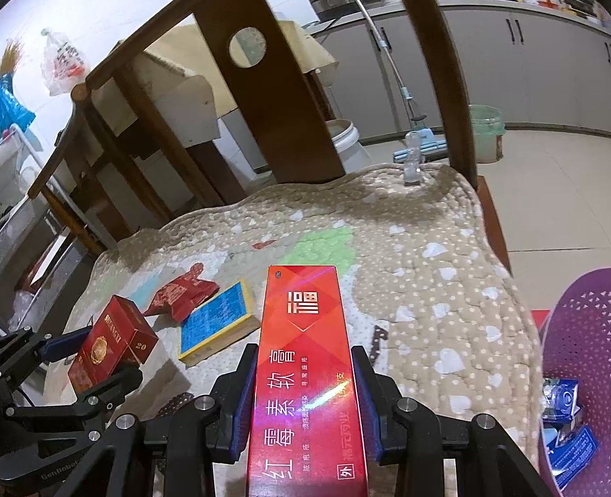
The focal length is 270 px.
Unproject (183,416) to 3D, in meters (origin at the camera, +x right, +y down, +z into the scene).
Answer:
(-0.036, 0.048, 0.062)

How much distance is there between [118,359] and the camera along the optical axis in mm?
137

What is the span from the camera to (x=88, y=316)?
0.44 metres

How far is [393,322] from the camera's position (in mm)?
175

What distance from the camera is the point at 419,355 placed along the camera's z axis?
14.8 cm

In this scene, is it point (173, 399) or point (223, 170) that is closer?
point (173, 399)

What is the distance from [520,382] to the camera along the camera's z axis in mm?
100

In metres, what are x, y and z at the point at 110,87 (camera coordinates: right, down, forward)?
(-0.284, -0.254, 0.272)

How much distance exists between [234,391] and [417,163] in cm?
31.1

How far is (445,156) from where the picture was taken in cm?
109.9

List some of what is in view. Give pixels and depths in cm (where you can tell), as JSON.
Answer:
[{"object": "white bucket", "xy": [345, 142], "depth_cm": 82.6}, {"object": "crumpled red wrapper", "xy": [179, 296], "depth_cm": 25.5}, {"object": "long red carton", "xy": [305, 391], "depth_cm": 9.0}, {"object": "purple perforated basket", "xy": [607, 374]}, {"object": "quilt", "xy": [422, 259], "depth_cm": 20.2}, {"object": "green bin", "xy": [486, 131], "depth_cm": 85.3}]

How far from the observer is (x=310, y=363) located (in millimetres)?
101

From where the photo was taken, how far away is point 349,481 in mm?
59

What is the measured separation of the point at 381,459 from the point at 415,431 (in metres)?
0.01

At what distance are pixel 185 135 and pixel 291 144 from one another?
186mm

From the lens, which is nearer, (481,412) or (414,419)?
(414,419)

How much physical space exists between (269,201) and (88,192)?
443mm
